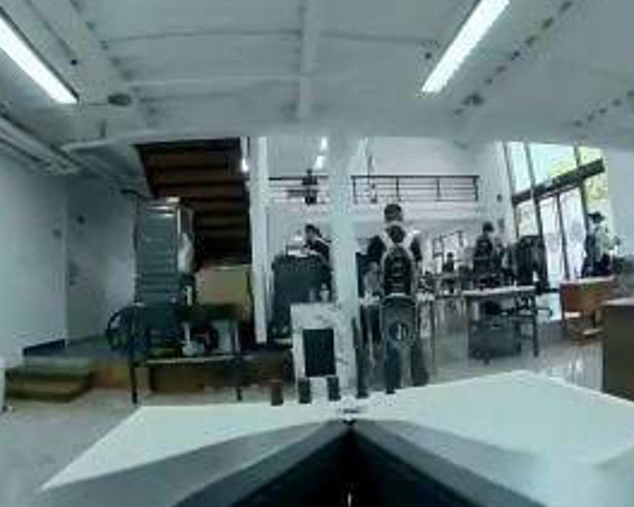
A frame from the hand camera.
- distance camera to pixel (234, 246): 4744 mm
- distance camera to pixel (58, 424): 2359 mm
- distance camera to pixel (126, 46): 2508 mm
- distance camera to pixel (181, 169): 4406 mm
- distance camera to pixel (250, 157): 4152 mm
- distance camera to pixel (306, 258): 3944 mm
